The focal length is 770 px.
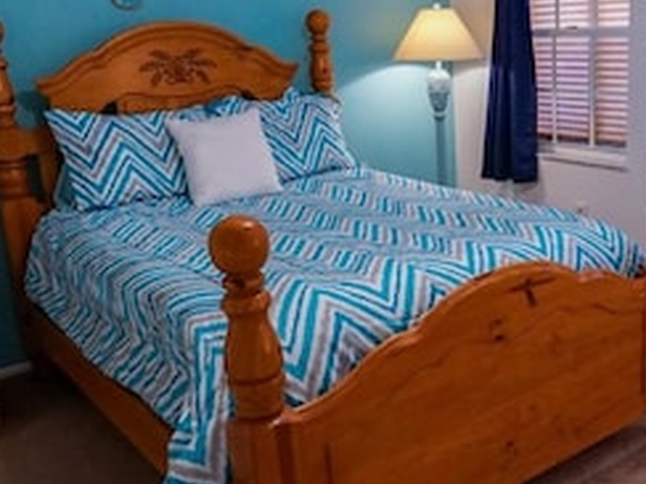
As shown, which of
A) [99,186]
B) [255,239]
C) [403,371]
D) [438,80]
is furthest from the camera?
[438,80]

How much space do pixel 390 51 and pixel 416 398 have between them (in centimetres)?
263

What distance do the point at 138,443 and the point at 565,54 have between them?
8.54 ft

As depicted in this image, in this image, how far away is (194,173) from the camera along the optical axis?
3.11m

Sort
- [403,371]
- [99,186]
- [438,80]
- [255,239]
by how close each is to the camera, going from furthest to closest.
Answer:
[438,80], [99,186], [403,371], [255,239]

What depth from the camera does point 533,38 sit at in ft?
12.2

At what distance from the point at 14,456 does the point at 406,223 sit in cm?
149

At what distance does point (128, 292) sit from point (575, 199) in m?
2.28

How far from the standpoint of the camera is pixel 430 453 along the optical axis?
1.86 m

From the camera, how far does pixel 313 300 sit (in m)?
1.80

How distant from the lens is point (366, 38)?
3.96m

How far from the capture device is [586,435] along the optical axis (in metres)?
2.15

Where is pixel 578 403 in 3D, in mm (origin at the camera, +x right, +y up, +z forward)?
(731, -460, 2104)

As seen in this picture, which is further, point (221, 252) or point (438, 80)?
point (438, 80)

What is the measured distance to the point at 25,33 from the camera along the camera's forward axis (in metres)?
3.26

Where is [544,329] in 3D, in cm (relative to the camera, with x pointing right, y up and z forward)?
(59, -23, 198)

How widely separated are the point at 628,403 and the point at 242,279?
136cm

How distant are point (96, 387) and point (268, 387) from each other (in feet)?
3.87

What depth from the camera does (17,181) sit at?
3.22 meters

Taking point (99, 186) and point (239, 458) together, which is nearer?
point (239, 458)

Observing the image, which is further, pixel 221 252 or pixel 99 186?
pixel 99 186

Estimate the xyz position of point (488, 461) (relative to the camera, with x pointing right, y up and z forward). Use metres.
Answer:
(0.44, -0.57, 1.96)

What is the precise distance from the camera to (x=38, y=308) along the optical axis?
3197 mm
